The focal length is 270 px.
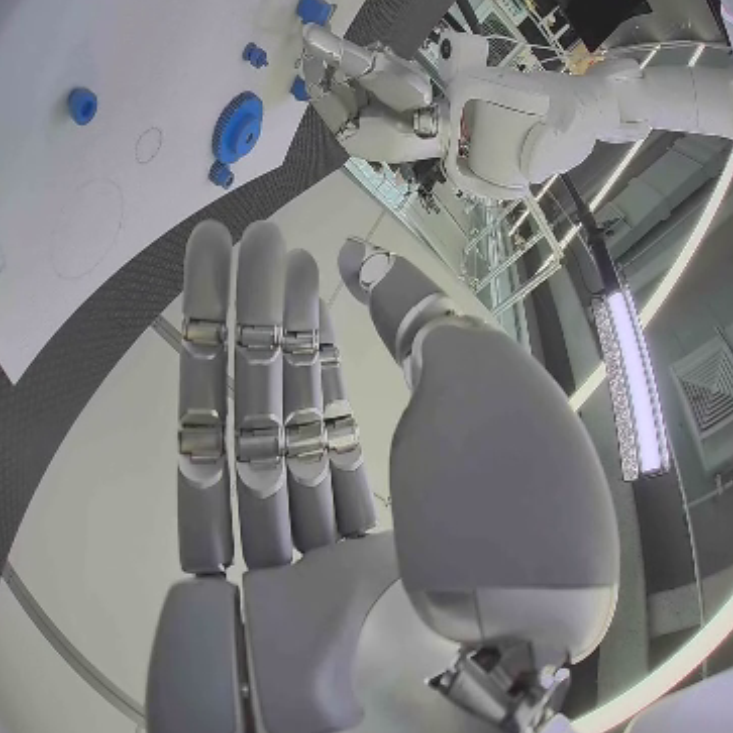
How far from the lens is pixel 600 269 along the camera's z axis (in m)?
0.538

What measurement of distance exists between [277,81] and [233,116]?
0.073 metres

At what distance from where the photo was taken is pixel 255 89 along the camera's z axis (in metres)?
0.207

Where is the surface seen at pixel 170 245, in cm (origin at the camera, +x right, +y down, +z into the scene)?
(-22.3, -11.0, 25.4)

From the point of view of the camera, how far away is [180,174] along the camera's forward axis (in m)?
0.196

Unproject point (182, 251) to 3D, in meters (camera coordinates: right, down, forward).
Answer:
(-0.230, -0.116, 0.288)

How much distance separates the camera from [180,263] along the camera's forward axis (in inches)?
11.73

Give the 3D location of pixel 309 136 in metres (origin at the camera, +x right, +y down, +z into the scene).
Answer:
(-0.102, -0.321, 0.408)

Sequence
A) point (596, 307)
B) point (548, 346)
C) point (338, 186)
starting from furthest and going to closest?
point (548, 346) → point (338, 186) → point (596, 307)

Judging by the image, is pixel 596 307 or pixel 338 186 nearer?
pixel 596 307

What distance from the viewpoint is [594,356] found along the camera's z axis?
2.040 metres

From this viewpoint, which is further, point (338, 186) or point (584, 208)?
point (338, 186)

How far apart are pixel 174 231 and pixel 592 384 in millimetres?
1898

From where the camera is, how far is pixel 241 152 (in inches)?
9.15

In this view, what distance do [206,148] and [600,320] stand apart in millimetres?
805

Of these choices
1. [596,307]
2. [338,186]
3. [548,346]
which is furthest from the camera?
[548,346]

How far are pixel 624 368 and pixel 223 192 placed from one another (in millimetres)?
810

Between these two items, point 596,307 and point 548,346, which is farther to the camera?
point 548,346

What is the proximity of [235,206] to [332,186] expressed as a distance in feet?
3.374

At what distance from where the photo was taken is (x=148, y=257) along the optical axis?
8.84 inches

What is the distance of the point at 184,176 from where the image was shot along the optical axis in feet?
0.664

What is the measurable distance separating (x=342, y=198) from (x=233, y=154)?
1.147 m

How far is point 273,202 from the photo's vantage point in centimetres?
47.7
